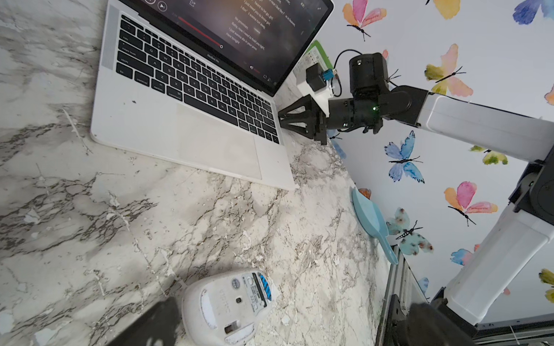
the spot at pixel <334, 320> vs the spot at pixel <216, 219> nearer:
The spot at pixel <216, 219>.
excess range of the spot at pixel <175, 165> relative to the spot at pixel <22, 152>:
95 mm.
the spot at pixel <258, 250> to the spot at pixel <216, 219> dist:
73 mm.
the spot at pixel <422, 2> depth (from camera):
578 mm.
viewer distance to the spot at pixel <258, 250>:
340 mm.
